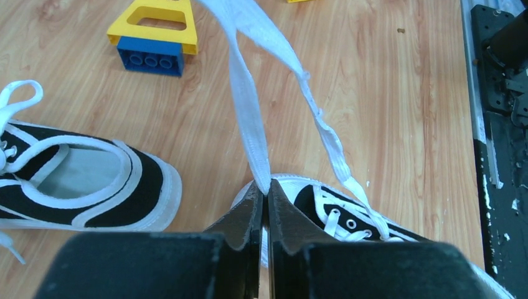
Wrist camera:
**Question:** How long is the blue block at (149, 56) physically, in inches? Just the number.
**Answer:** 2.6

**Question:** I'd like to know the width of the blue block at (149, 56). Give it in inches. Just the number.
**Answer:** 1.4

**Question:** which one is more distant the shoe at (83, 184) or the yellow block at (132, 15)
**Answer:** yellow block

